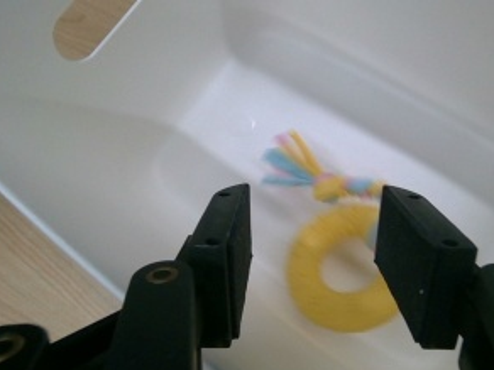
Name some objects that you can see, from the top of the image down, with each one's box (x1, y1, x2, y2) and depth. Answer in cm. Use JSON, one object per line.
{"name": "colorful rope toy", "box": [264, 130, 398, 333], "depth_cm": 20.7}
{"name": "black plastic part", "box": [178, 184, 252, 348], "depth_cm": 9.1}
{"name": "black plastic part", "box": [376, 186, 477, 350], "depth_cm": 9.4}
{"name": "yellow ring toy", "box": [288, 204, 398, 333], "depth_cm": 20.7}

